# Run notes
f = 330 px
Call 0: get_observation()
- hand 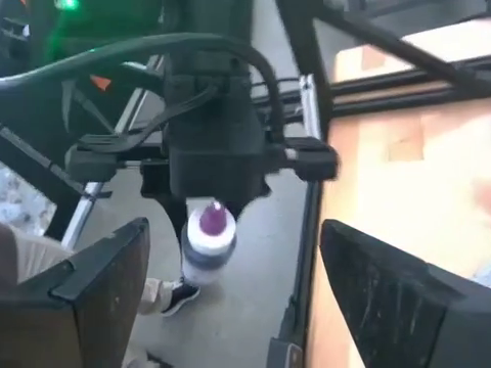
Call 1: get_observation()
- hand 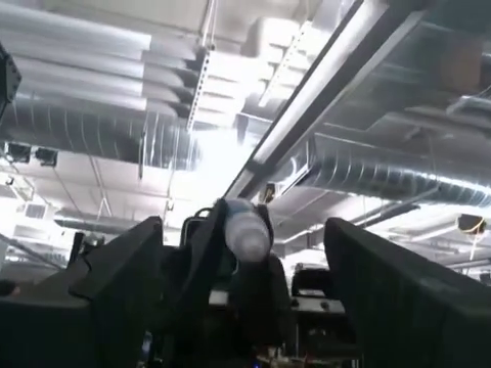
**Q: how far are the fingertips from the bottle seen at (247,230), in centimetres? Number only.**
3.0

